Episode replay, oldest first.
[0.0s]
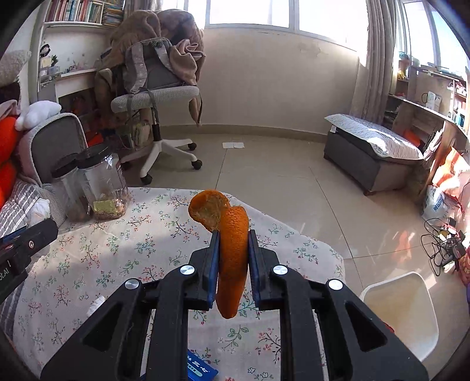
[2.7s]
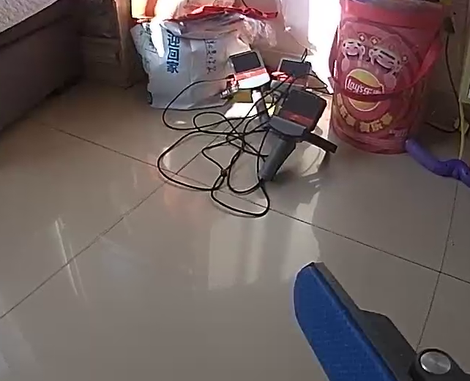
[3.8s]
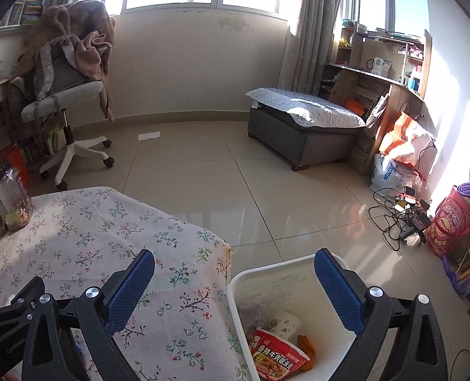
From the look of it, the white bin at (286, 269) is 0.300 m from the camera.
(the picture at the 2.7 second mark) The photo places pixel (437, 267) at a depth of 0.763 m.
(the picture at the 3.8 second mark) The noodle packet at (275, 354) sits 0.262 m from the camera.
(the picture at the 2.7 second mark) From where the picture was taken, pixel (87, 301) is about 0.683 m away.
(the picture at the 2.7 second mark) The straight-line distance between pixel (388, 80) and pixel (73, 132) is 0.774 m.
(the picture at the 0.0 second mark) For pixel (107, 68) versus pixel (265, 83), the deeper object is pixel (265, 83).
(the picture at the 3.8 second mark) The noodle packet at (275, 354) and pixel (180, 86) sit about 1.757 m from each other.
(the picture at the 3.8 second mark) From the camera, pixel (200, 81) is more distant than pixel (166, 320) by 1.267 m.
